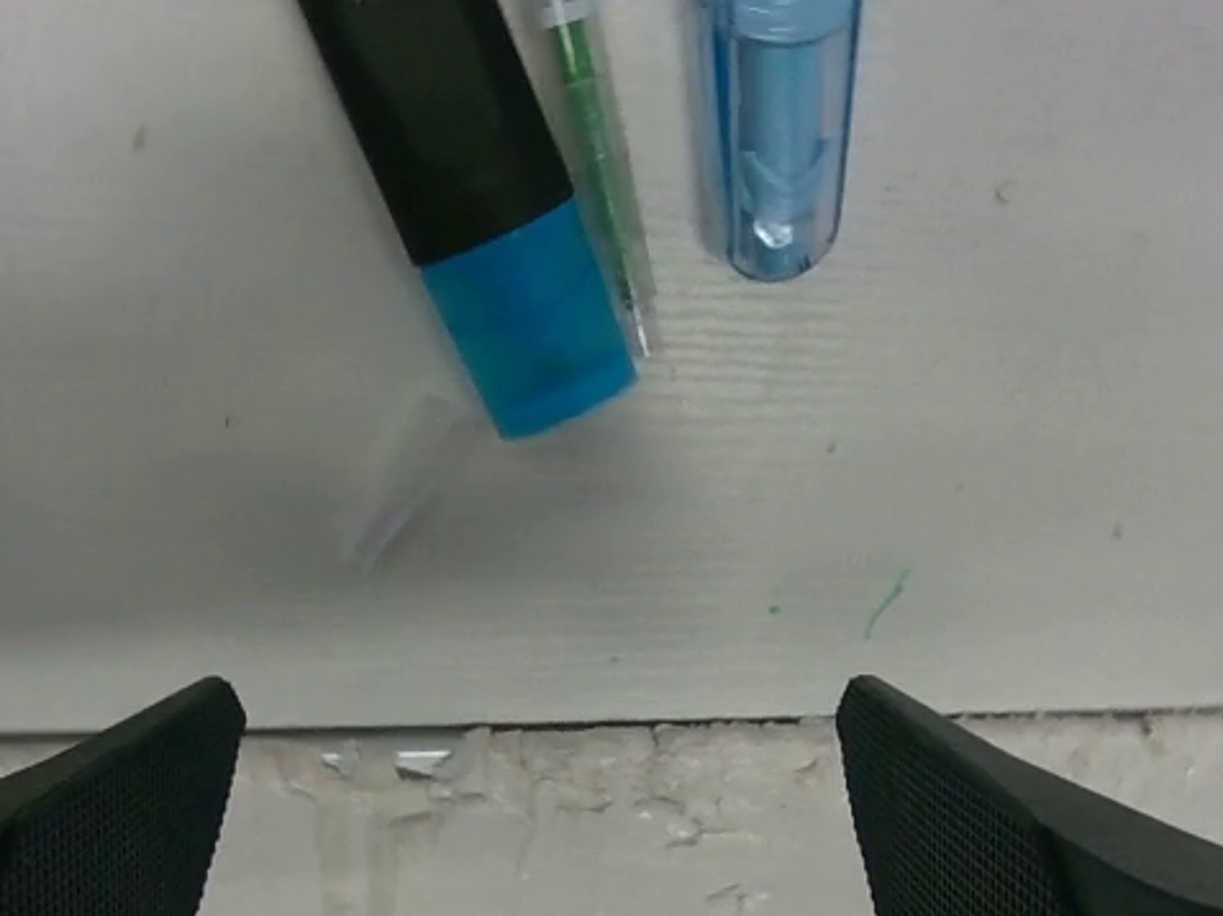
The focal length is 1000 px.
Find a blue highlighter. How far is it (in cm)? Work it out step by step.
Position in the image: (783, 24)
Edges: (711, 124), (847, 124)
Span in the image = 847 - 711 = 136 px
Actual span ≈ 2.2 cm
Depth = focal length * actual span / span in the image = 1000 * 2.2 / 136 = 16.2 cm
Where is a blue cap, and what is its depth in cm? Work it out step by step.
Position in the image: (526, 311)
Edges: (499, 240), (578, 413)
Span in the image = sqrt((578 - 499)^2 + (413 - 240)^2) = 190 px
Actual span ≈ 3.1 cm
Depth = focal length * actual span / span in the image = 1000 * 3.1 / 190 = 16.3 cm
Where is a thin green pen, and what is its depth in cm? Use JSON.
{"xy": [596, 144], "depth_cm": 15.9}
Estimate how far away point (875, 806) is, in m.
0.135
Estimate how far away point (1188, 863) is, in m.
0.083
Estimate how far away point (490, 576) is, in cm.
19.4
